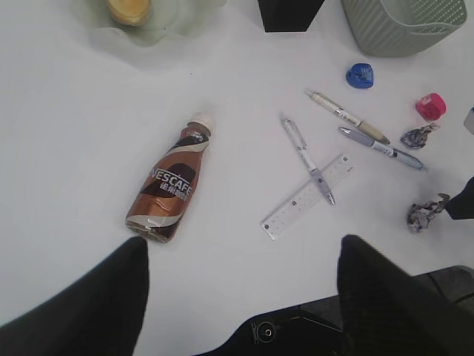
Would a gripper entering from the left border of the photo reach the bottle at (161,202) sooner than one entering from the right border?
[A] no
[B] yes
Answer:
B
In a coordinate system for this image where y increases upward, would the bottle at (161,202) get a higher y value than the white pen at (290,127)?
[A] no
[B] yes
Answer:
A
If a hand at the photo's centre retreats from the bottle at (161,202), does it go left or right?
[A] left
[B] right
Answer:
B
Which direction, left or right, do you sweep the white pen at (290,127) to get it farther from the gripper, as the camera sees it?
[A] right
[B] left
Answer:
A
